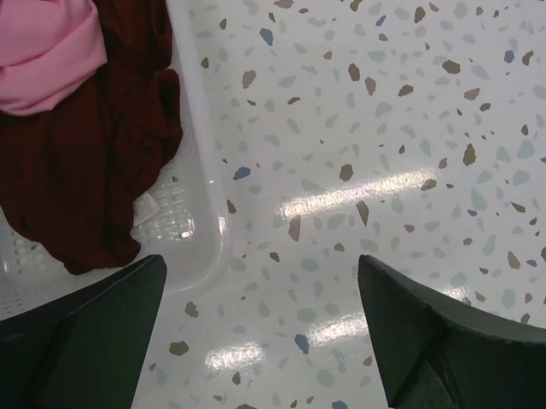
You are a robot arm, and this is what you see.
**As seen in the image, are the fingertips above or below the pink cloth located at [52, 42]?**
Below.

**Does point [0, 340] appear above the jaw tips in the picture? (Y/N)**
N.

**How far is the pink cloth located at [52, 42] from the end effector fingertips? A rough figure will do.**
Roughly 27 cm.

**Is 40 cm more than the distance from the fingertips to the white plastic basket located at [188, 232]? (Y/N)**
Y

